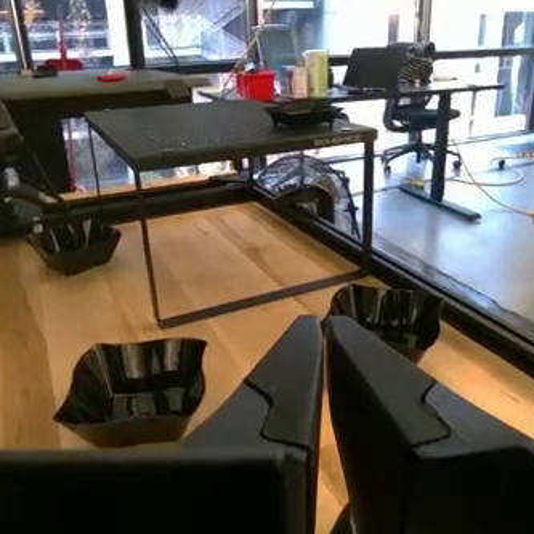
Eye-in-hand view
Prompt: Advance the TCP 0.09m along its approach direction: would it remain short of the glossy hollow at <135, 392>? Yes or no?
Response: yes

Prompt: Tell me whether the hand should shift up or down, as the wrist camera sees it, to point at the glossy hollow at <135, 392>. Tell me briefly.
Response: Down, in its own frame.

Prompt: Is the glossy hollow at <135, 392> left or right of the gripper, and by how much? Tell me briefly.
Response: 0.109m left to line up with the glossy hollow at <135, 392>.

